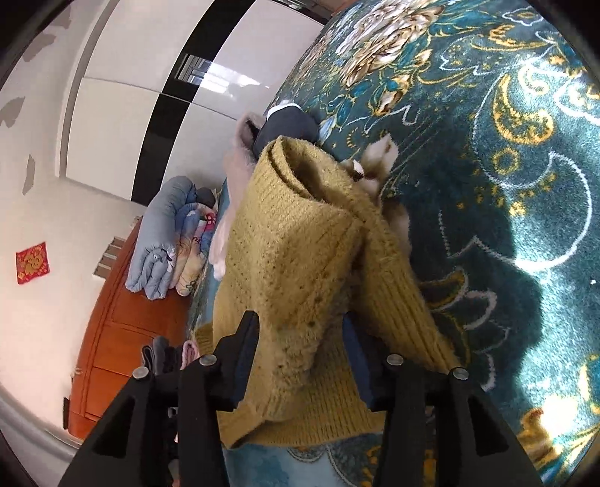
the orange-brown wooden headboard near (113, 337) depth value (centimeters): 89.9
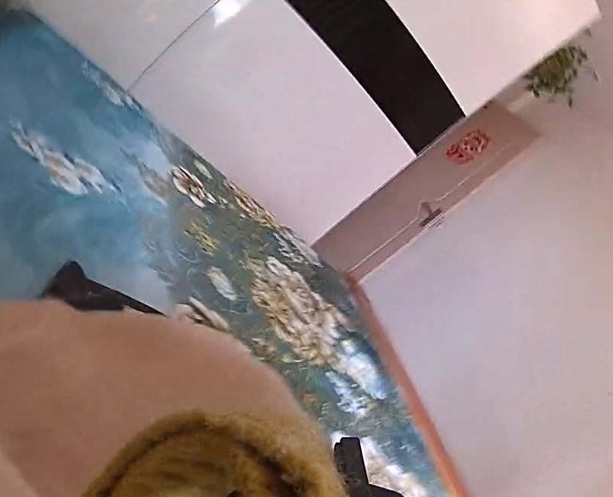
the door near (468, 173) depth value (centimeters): 309.9
